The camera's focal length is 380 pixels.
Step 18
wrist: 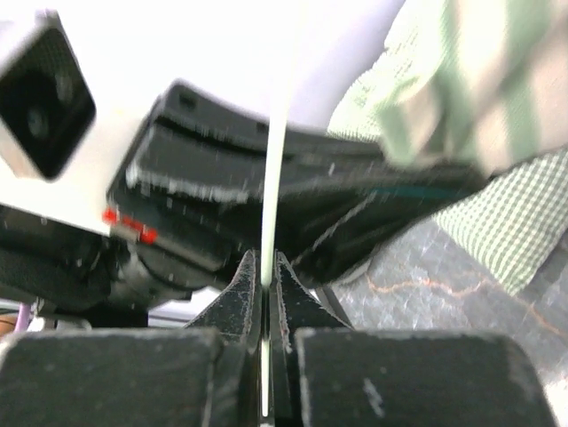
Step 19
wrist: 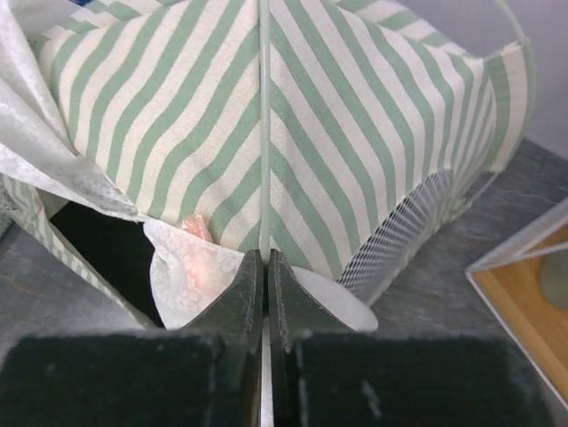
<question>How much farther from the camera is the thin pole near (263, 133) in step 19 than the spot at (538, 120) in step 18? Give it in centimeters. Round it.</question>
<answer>6</answer>
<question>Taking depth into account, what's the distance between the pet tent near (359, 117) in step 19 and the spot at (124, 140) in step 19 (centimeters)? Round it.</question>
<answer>12</answer>
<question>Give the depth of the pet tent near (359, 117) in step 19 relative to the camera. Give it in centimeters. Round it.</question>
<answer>20</answer>
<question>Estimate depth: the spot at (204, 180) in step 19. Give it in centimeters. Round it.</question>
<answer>17</answer>
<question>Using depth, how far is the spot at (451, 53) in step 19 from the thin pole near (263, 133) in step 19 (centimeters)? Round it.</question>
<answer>14</answer>
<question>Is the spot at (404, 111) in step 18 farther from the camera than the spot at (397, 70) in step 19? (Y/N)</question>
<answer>N</answer>
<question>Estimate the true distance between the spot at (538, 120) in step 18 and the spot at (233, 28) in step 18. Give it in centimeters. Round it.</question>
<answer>46</answer>
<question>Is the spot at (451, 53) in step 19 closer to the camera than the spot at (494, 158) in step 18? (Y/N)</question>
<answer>N</answer>
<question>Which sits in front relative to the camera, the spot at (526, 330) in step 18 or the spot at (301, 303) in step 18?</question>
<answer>spot at (301, 303) in step 18</answer>
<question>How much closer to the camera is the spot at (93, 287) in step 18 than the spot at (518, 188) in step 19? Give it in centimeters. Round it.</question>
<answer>32</answer>
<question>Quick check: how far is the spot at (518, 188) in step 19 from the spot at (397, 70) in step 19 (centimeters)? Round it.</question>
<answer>39</answer>
